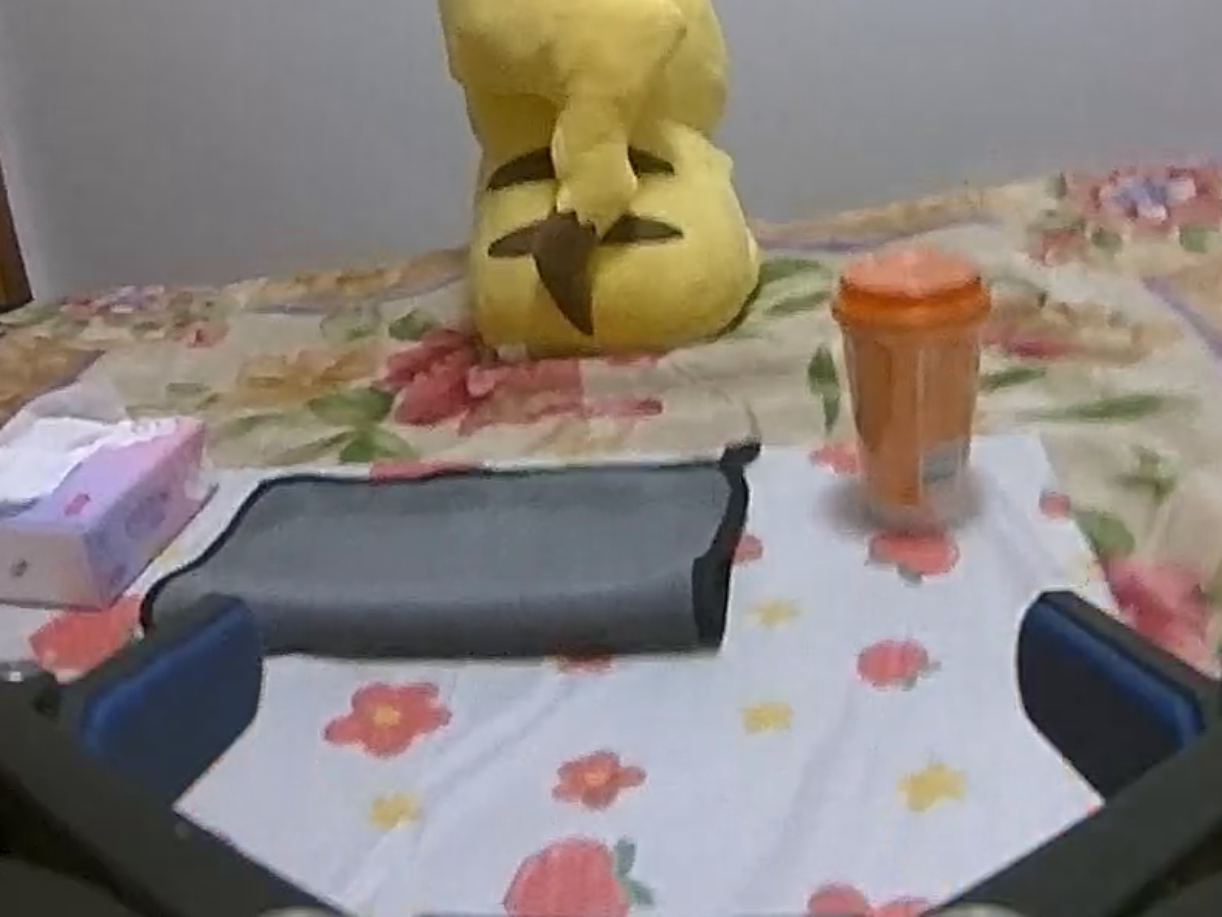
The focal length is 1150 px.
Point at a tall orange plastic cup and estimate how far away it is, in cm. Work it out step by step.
Pixel: (912, 306)
Edges: (845, 377), (977, 394)
Size in pixels = √((977 − 845)² + (394 − 377)²) = 133 px
True size ≈ 6.8 cm
Distance = focal length × true size / size in pixels = 1150 × 6.8 / 133 = 58.8 cm
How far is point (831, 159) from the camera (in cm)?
189.4
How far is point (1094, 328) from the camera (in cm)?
85.3
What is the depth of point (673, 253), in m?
0.902
